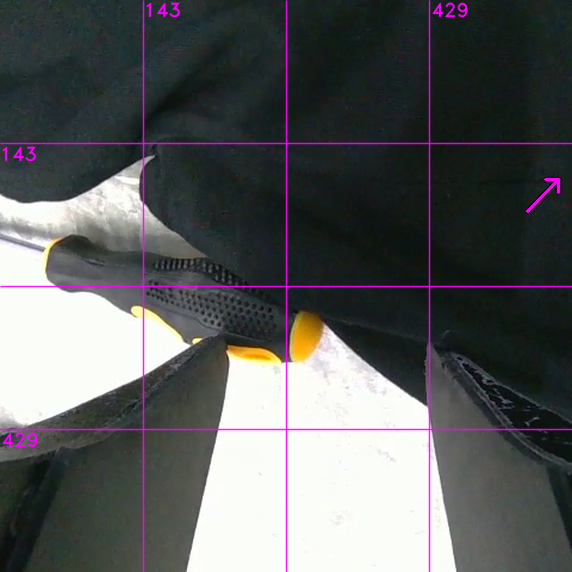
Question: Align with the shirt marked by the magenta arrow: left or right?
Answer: The shirt marked by the magenta arrow? right.

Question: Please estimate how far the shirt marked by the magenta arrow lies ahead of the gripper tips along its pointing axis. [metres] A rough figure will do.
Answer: Approximately 0.02 m.

